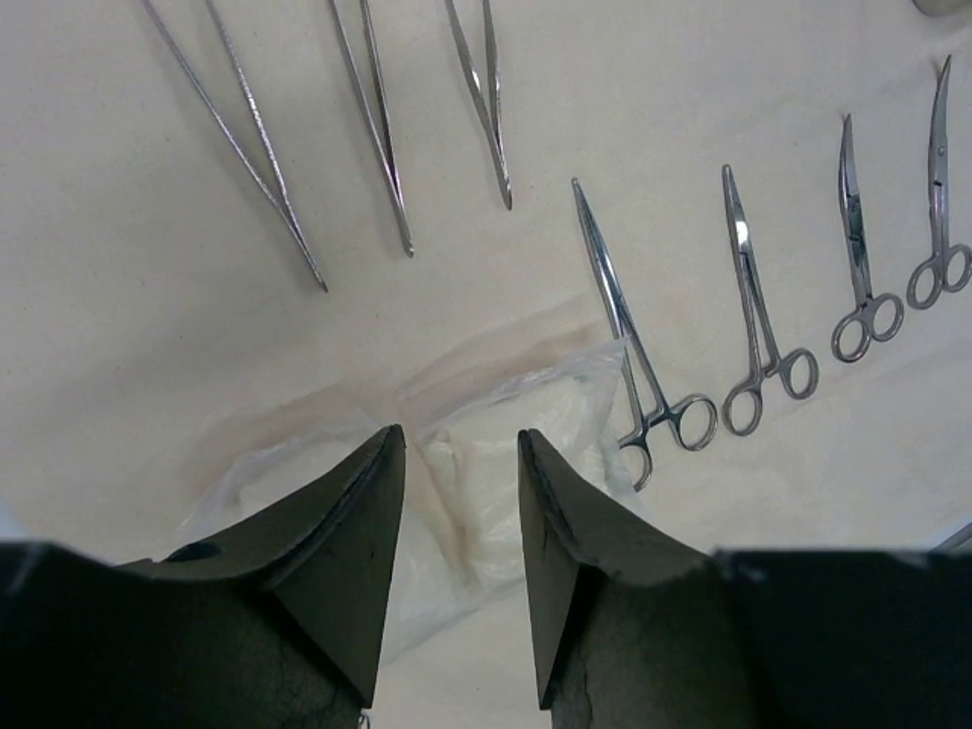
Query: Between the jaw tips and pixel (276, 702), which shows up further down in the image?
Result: Pixel (276, 702).
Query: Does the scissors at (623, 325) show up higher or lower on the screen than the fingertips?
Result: Higher.
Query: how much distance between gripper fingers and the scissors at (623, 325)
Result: 0.155 metres.
